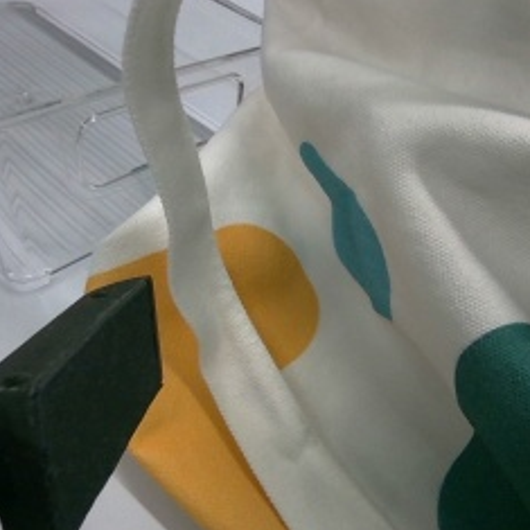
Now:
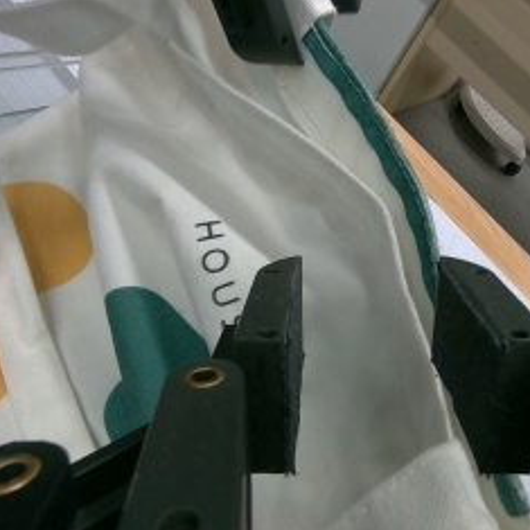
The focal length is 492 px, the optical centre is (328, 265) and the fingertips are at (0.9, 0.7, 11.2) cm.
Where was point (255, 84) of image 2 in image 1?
out of view
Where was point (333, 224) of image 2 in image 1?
out of view
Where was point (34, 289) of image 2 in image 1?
[277, 371]
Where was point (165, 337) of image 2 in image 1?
out of view
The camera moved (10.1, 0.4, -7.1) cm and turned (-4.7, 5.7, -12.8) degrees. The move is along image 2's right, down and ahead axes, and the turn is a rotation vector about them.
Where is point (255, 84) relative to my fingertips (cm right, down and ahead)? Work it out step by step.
Same point in image 1: out of view, so can't triangulate
Estimated depth: about 17.0 cm
Right of the camera = (x - centre x) * depth / focal length = (255 - 328) * 17.0 / 492 = -2.5 cm
Down from the camera = (y - centre y) * depth / focal length = (84 - 265) * 17.0 / 492 = -6.3 cm
Offset = (right, down, depth) - fingertips = (-2.5, -6.3, 17.0) - (0.9, 0.7, 11.2) = (-3.4, -7.0, 5.8) cm
Between the fingers? no
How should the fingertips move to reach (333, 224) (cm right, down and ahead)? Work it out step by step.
Same point in image 1: out of view, so can't triangulate
Estimated depth: about 15.6 cm
Right of the camera = (x - centre x) * depth / focal length = (333 - 328) * 15.6 / 492 = 0.2 cm
Down from the camera = (y - centre y) * depth / focal length = (224 - 265) * 15.6 / 492 = -1.3 cm
Offset = (right, down, depth) - fingertips = (0.2, -1.3, 15.6) - (0.9, 0.7, 11.2) = (-0.7, -2.0, 4.4) cm
Between the fingers? no
